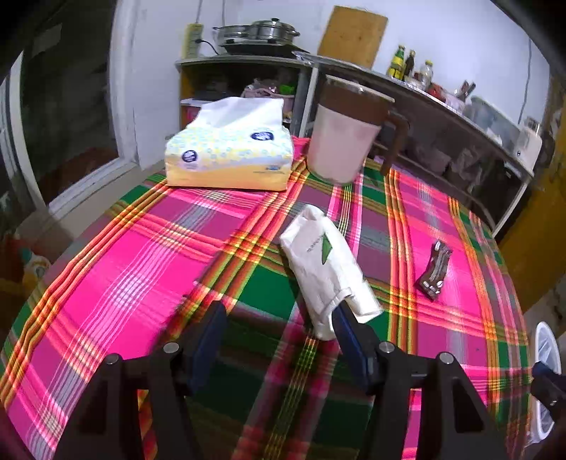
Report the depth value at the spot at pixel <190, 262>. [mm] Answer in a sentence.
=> The z-distance from the camera to the spot at pixel <190, 262> is 155 millimeters.
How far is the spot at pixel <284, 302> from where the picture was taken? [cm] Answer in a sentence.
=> Measured from the camera, the spot at pixel <284, 302> is 14.7 centimeters away.
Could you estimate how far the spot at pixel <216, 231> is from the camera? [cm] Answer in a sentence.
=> Relative to the camera, the spot at pixel <216, 231> sits at a depth of 18.1 centimeters.
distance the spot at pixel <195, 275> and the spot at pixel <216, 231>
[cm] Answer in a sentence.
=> The distance separating the spot at pixel <195, 275> and the spot at pixel <216, 231> is roughly 4.8 centimeters.
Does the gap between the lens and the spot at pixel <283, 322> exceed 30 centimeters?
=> no
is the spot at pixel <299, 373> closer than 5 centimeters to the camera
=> no
